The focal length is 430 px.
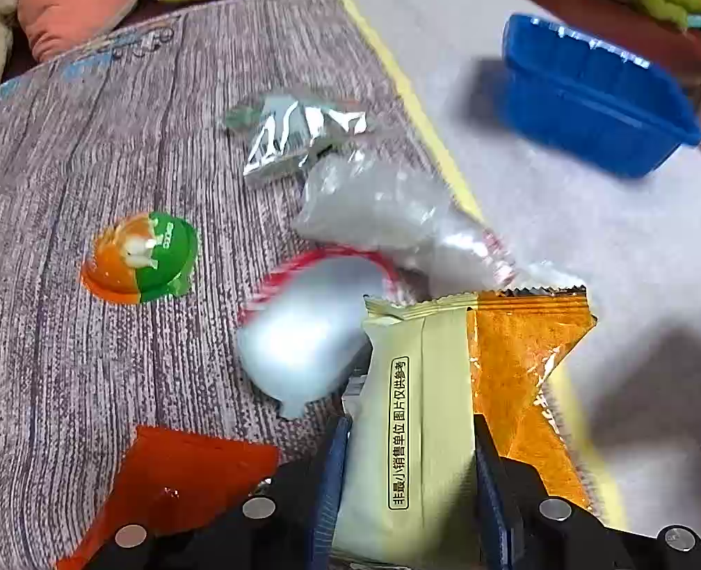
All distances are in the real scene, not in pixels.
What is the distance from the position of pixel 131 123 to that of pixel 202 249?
151mm

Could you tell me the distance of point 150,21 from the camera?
14.58 inches

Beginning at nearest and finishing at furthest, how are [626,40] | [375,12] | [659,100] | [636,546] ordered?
[636,546] < [659,100] < [375,12] < [626,40]

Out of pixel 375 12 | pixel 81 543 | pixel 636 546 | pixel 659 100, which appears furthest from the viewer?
pixel 375 12

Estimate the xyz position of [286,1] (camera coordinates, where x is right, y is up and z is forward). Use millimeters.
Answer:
(-77, 306, 384)

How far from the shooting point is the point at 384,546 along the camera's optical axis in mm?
90

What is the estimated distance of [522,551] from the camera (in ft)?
0.205

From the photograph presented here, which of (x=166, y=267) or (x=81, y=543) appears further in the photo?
(x=166, y=267)

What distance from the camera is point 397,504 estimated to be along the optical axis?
9.4 cm

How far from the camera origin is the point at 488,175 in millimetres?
236

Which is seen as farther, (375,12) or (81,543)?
(375,12)

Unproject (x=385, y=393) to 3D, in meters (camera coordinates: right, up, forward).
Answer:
(0.009, -0.030, 0.115)

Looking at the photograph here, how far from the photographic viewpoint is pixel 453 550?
3.41 inches

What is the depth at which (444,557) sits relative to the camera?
0.284ft

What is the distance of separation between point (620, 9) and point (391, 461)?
96.0cm

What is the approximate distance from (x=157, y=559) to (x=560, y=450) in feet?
0.371

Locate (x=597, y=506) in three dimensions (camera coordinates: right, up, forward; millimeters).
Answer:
(99, -89, 135)

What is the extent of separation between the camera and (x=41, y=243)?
215mm

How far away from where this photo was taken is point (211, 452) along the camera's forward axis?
0.468ft

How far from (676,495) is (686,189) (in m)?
0.227

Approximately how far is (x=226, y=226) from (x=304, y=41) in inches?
8.40

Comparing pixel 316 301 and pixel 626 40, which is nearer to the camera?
pixel 316 301

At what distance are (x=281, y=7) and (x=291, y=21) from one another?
4.6 cm
